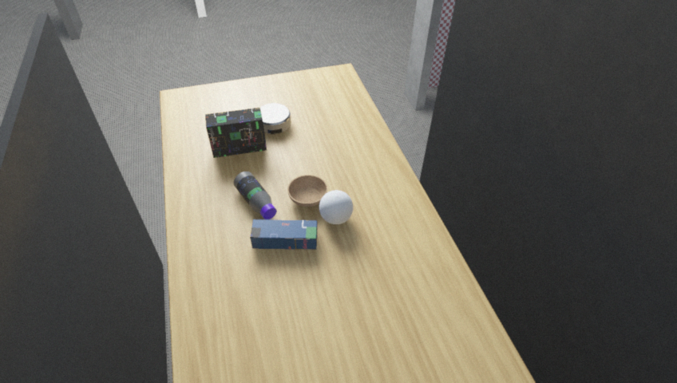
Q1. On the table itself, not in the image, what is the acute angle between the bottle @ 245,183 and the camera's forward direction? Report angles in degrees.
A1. 36 deg.

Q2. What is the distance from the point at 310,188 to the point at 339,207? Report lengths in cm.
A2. 12.8 centimetres.

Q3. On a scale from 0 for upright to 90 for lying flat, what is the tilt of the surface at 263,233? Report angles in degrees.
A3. 89 deg.

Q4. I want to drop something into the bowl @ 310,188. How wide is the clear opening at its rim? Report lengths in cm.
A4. 7.7 centimetres.

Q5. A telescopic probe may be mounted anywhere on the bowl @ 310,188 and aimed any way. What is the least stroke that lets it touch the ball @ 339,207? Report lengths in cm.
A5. 0.7 centimetres.

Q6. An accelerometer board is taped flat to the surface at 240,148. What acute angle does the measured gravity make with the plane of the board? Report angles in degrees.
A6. 0 deg.

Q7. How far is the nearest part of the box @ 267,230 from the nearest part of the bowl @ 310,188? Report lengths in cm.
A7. 4.9 centimetres.

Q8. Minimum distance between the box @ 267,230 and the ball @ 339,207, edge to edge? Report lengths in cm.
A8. 1.7 centimetres.

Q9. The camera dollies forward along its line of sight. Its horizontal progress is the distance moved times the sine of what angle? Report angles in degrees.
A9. 44 deg.

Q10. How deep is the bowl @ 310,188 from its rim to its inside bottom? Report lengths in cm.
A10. 2.3 centimetres.

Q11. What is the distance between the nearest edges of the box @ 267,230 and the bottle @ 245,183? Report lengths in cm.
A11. 1.7 centimetres.

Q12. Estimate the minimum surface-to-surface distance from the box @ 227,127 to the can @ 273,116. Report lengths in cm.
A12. 1.1 centimetres.

